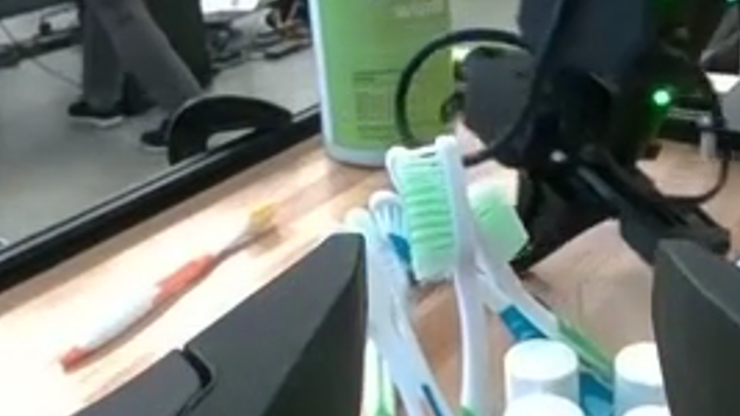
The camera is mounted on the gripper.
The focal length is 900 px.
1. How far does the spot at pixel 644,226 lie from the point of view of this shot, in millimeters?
419mm
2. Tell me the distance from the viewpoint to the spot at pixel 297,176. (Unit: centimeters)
70.4cm
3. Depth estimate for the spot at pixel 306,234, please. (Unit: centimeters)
60.8cm
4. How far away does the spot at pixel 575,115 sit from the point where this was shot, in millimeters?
407mm
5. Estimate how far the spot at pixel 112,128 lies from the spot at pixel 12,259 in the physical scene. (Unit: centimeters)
336.4cm
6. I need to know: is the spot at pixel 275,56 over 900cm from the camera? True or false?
False
